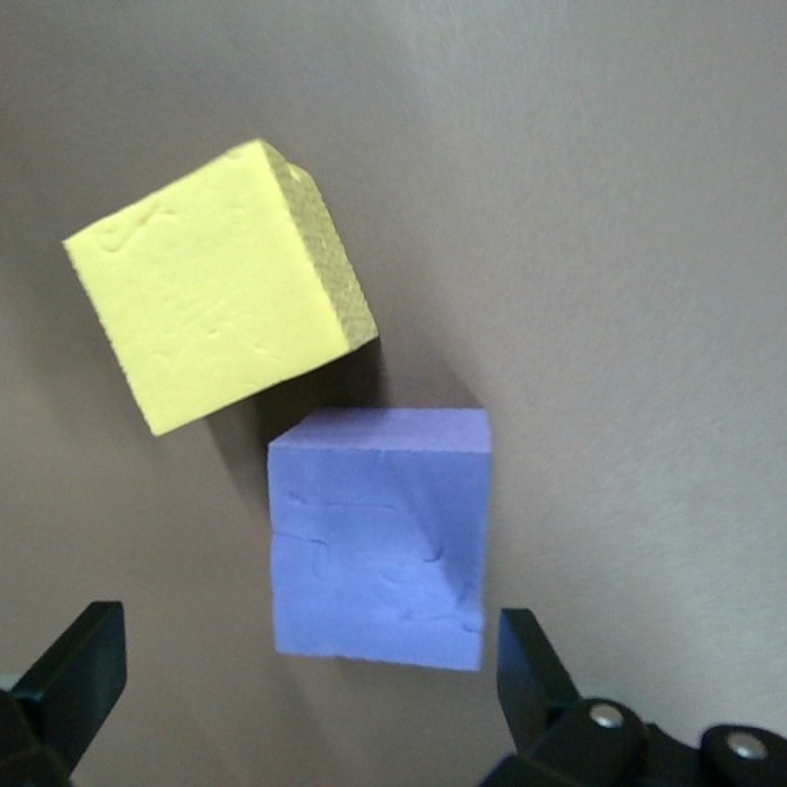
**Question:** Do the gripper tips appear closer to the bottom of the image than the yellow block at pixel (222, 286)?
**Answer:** yes

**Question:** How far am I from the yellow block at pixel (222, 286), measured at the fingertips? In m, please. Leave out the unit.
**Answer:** 0.094

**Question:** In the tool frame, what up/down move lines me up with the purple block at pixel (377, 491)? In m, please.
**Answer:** up 0.038

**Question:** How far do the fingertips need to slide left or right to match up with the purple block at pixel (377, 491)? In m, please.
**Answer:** right 0.017

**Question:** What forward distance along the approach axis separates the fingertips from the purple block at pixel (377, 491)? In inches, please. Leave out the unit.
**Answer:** 0.2

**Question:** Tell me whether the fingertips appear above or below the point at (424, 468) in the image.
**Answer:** below

